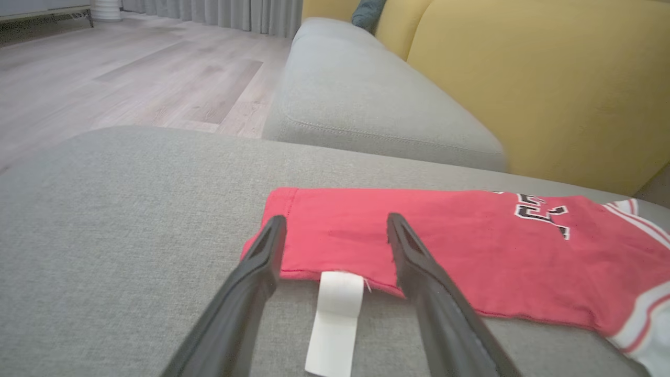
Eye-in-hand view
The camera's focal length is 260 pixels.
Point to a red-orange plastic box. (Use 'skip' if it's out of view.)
skip
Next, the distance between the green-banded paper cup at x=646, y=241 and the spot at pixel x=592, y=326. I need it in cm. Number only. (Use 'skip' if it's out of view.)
skip
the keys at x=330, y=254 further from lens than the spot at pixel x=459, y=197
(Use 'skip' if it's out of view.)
skip
